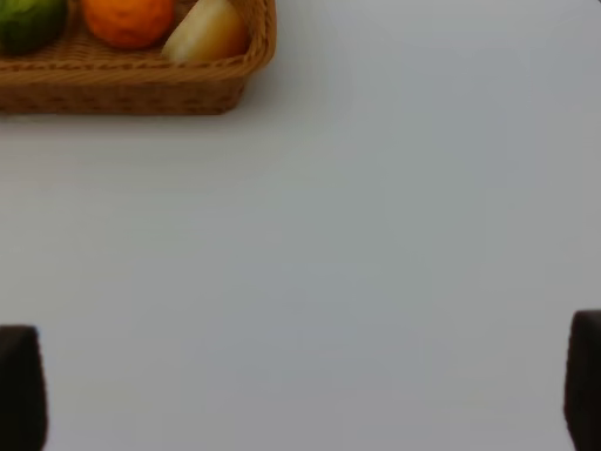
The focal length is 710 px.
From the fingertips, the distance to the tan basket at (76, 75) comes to 39.3cm.
